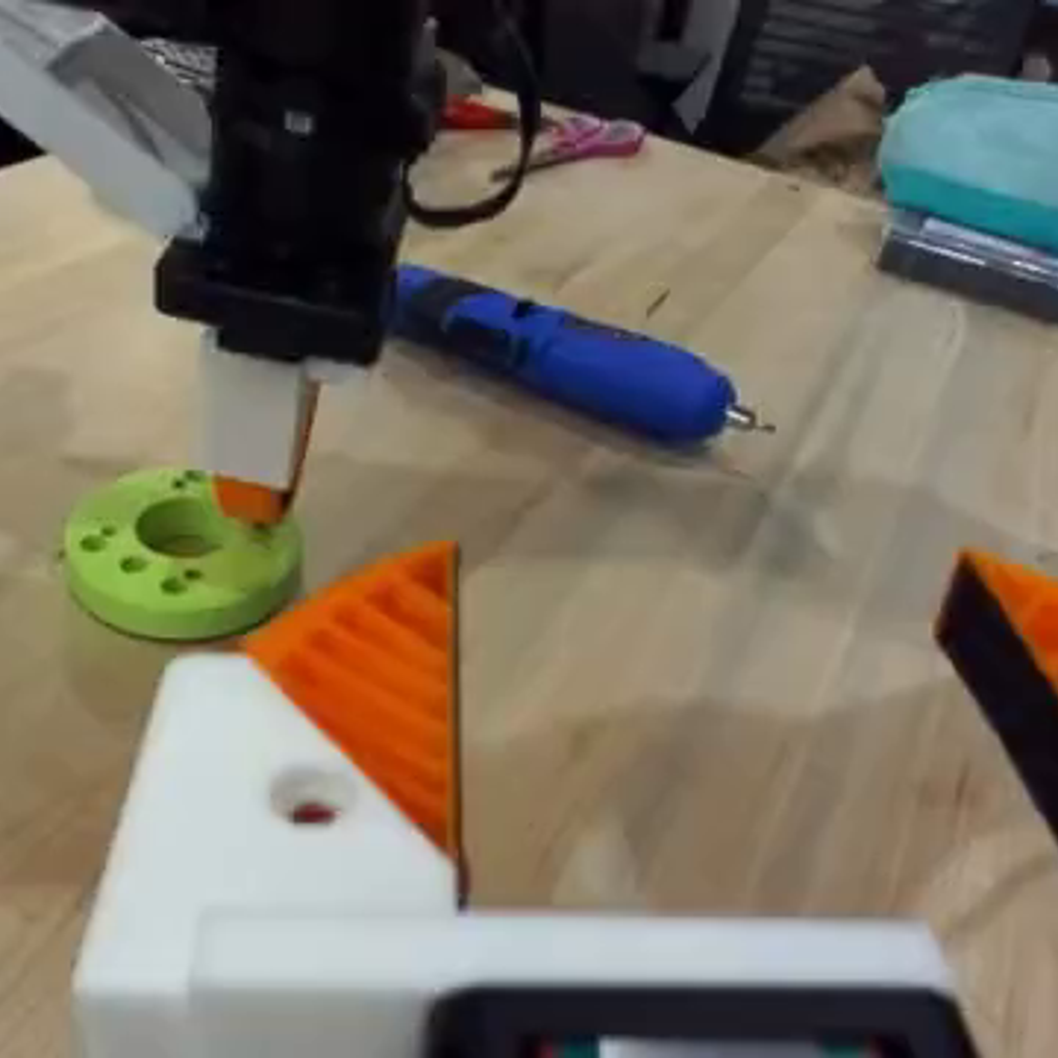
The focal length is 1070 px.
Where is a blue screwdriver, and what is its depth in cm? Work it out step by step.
Location: (630, 380)
Opposite edges: (566, 404), (592, 326)
Size in the image = sqrt((592 - 566)^2 + (404 - 326)^2) = 82 px
Actual size ≈ 4.1 cm
Distance from the camera = focal length * actual size / size in the image = 1070 * 4.1 / 82 = 53.5 cm
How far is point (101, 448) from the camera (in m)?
0.478
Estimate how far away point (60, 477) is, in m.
0.456
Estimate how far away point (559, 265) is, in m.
0.705
